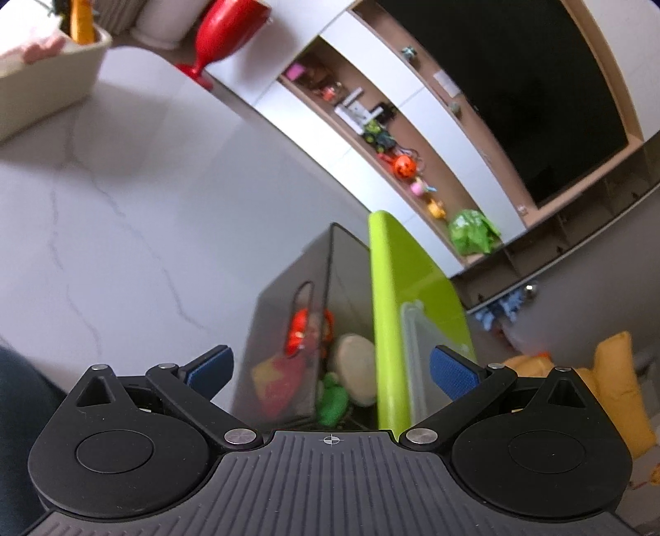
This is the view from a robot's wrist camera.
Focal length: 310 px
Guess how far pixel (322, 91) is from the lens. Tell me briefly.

That's 1.70 m.

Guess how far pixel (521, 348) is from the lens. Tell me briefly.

That's 2.87 m.

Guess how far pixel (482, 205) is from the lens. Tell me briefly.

That's 1.81 m.

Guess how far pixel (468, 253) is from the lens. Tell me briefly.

That's 2.10 m.

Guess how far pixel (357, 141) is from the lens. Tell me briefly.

That's 1.72 m.

